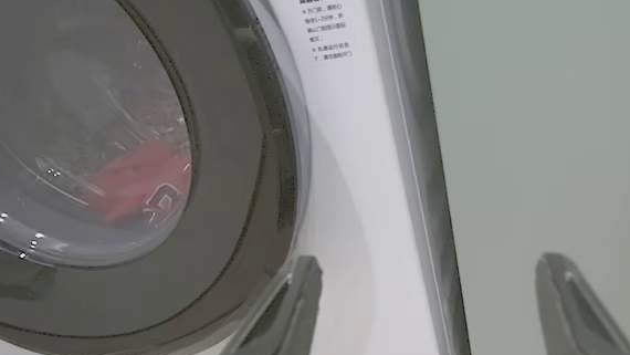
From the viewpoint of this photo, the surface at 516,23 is 40 centimetres away.
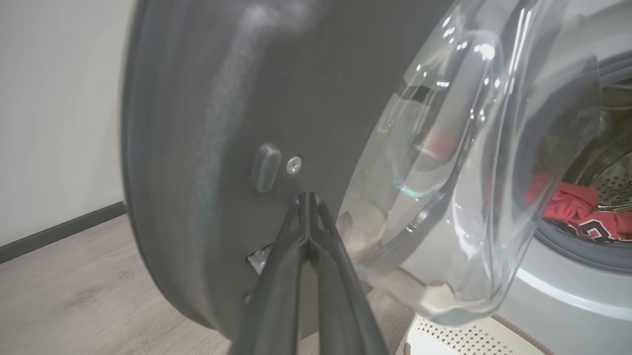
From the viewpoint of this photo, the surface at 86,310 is 49 centimetres away.
